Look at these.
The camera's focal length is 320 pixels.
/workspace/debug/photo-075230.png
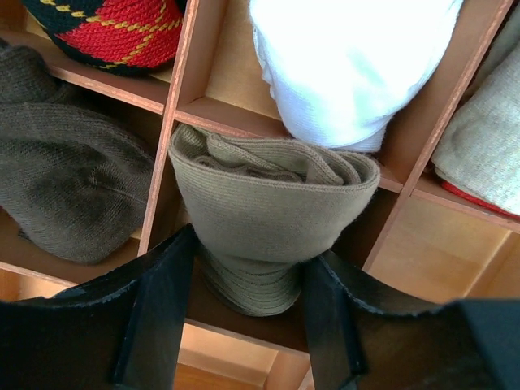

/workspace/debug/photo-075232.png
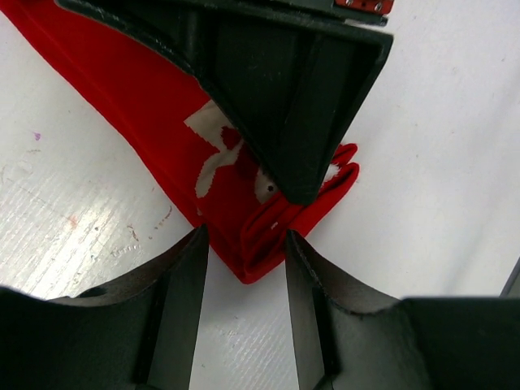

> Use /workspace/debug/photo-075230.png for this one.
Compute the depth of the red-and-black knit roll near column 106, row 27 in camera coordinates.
105 mm.
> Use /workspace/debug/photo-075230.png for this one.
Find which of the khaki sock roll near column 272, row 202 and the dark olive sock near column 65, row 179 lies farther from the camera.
The dark olive sock.
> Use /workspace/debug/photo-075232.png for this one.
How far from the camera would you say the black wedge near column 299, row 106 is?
116 mm.
